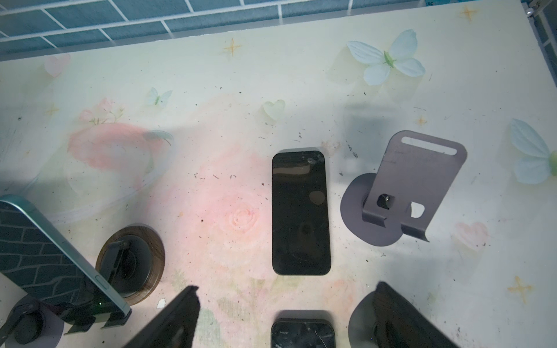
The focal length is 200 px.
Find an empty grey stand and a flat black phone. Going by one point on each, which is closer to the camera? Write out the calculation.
Empty grey stand: pixel (403, 193), depth ≈ 18.2 cm
Flat black phone: pixel (302, 331), depth ≈ 22.1 cm
Compare the depths: 18.2 < 22.1
Closer: empty grey stand
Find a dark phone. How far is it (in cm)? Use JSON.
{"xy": [51, 253], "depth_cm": 16.4}
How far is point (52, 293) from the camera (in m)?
0.186
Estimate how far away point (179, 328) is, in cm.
7.7
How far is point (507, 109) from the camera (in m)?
0.268
